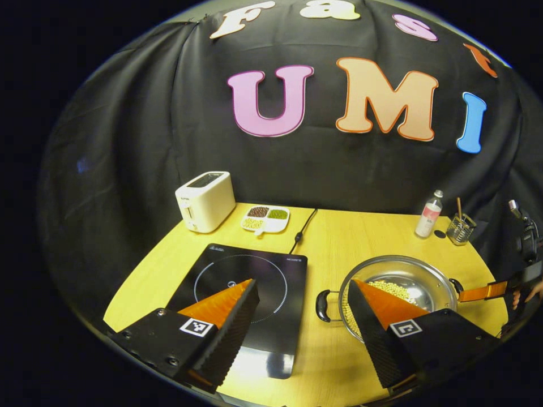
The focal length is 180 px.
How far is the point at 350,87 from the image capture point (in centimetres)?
38.6

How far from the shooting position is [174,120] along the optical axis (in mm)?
621

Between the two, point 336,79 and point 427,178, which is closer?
point 336,79

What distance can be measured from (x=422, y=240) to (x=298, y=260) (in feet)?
1.420

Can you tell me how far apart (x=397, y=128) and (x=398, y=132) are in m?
0.013

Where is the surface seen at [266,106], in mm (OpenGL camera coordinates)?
(-31, 361, -516)

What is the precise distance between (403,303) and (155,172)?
2.807 ft

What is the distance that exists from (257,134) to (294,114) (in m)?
0.149

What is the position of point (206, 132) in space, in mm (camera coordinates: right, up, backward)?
(-264, 312, -629)

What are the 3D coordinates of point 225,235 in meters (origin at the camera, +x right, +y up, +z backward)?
(-0.148, -0.114, -0.555)

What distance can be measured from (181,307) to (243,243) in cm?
28.7

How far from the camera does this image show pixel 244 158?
64.8 cm

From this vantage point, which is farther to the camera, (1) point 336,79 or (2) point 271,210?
(2) point 271,210

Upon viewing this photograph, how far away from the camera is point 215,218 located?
0.575m

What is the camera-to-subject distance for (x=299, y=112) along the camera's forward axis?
49.0cm

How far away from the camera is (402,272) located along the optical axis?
295mm

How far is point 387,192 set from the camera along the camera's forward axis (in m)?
0.540

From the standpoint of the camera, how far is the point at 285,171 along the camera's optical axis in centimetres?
62.4

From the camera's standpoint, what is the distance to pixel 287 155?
1.935 ft

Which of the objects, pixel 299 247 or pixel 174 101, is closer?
pixel 299 247

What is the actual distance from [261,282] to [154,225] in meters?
0.642
